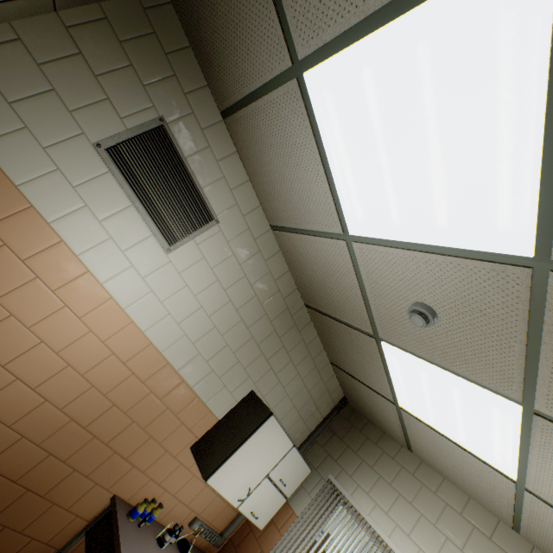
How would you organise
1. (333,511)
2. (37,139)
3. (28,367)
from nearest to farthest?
(37,139)
(28,367)
(333,511)

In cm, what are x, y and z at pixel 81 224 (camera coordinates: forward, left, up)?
(187, 132, 35)

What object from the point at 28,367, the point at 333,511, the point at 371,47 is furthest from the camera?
the point at 333,511

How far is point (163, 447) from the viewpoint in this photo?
2572 millimetres

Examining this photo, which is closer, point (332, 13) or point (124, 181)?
point (332, 13)

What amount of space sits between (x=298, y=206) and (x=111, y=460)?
261 centimetres

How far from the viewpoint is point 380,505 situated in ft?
9.98

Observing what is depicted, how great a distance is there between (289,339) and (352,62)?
2.57m

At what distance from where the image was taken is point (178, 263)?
2.29 m

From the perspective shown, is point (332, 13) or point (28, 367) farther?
point (28, 367)

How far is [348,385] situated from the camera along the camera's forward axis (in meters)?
3.62

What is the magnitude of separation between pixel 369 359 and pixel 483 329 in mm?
1363

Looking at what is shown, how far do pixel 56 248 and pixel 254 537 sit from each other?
3.74m

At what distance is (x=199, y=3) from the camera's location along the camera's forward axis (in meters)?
1.67

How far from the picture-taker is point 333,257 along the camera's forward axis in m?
2.16

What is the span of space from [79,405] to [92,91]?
221cm

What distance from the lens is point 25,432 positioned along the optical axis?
1944mm

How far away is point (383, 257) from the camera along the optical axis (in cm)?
174

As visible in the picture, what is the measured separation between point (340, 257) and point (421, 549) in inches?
117

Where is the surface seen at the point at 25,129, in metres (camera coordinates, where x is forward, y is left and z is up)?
(1.62, 1.47, 0.86)

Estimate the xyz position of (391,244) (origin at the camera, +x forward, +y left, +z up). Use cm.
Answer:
(164, -69, 19)

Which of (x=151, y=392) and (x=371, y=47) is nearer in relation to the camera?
(x=371, y=47)

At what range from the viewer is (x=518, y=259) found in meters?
1.16
